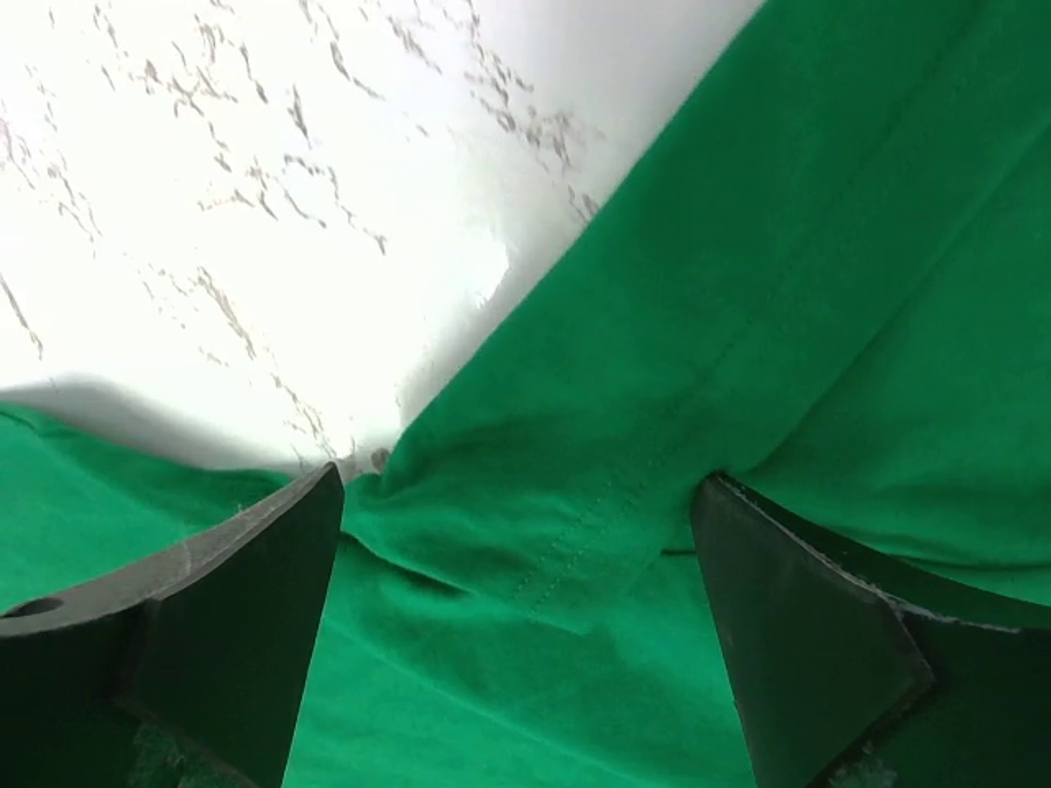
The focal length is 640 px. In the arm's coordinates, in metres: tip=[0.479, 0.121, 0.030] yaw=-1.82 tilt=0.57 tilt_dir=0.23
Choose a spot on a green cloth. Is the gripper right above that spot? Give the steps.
Green cloth: at (800, 307)
Going straight down, the gripper lands at: (524, 468)
Error right in the image ≈ 0.057 m
Error up in the image ≈ 0.043 m
Image right, in the arm's axes = (cos(yaw), sin(yaw)) = (cos(-1.82), sin(-1.82)) = (-0.247, -0.969)
Image up, in the arm's axes = (-sin(yaw), cos(yaw)) = (0.969, -0.247)
Move = error right * image right + error up * image up = 0.057 * (-0.247, -0.969) + 0.043 * (0.969, -0.247) = (0.028, -0.066) m
New position = tip + move = (0.479, 0.121) + (0.028, -0.066) = (0.507, 0.055) m
Distance to move = sqrt(0.028^2 + (-0.066)^2) = 0.072 m
Lined up (within 0.02 m)? 0.072 >= 0.02, so no
